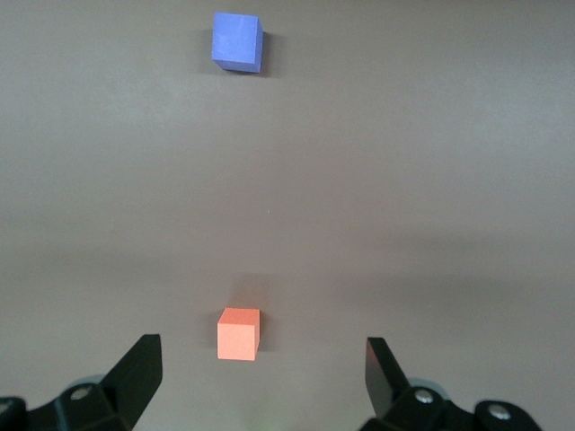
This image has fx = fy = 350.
How far must I push the gripper forward so the fingertips line up with the orange block at 238,334? Tell me briefly. Something like 0.371 meters.
How far must I push the gripper forward so the fingertips line up with the purple block at 238,42? Tell me briefly. Something like 0.333 meters.
camera view, up or down, to get the fingers pointed at the purple block at 238,42
Answer in a sentence. Move the hand up.
how far is the purple block at 238,42 off the gripper centerline, left or right? Tell me briefly. Approximately 0.055 meters left.
Whether the orange block at 238,334 is to the gripper's right. Return a boolean. false
